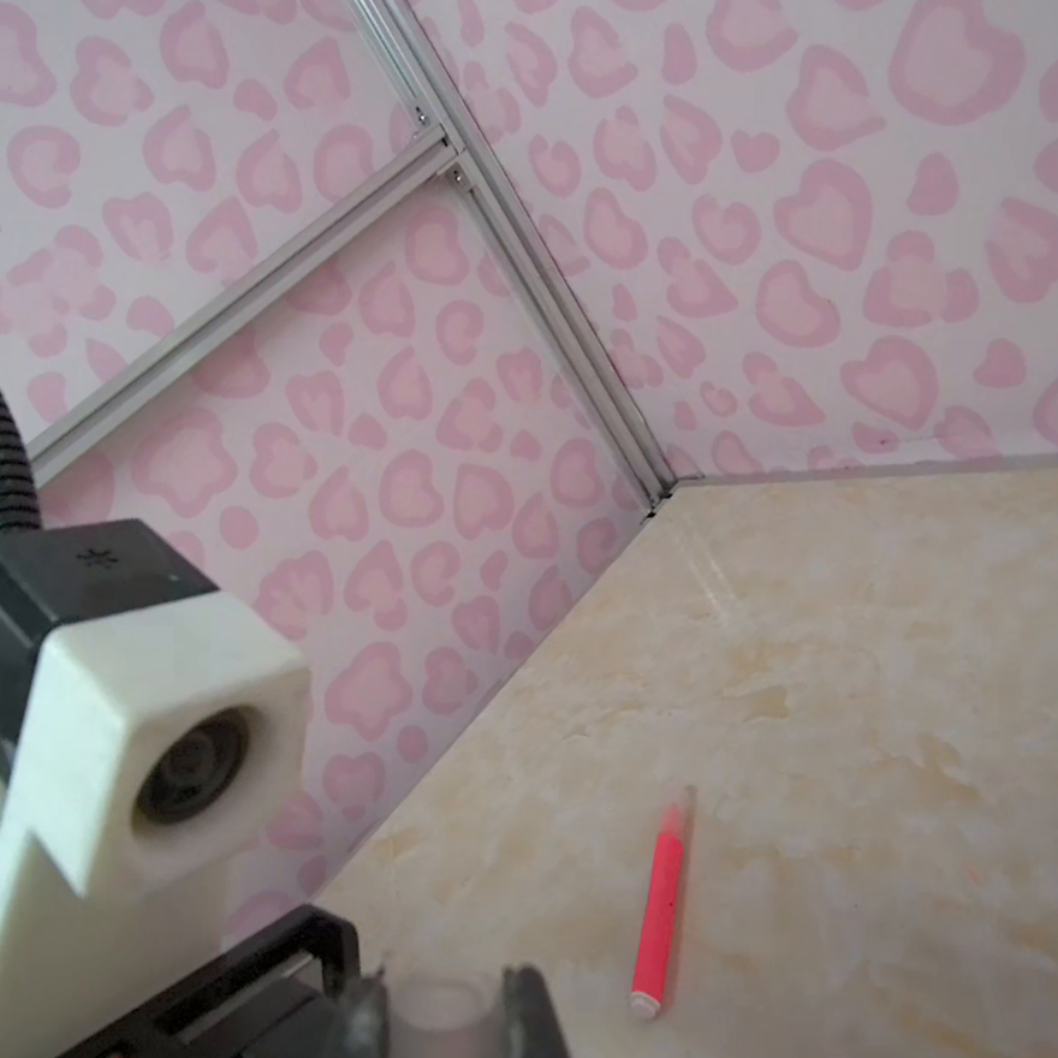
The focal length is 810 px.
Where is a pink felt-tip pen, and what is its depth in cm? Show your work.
Location: (654, 952)
Edges: (644, 1017), (678, 803)
Apparent size = sqrt((678 - 644)**2 + (1017 - 803)**2) = 217 px
Actual size ~ 12.3 cm
Distance = focal length * actual size / apparent size = 810 * 12.3 / 217 = 45.9 cm
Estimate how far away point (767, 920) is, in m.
0.41
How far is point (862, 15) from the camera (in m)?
0.48
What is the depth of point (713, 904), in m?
0.43
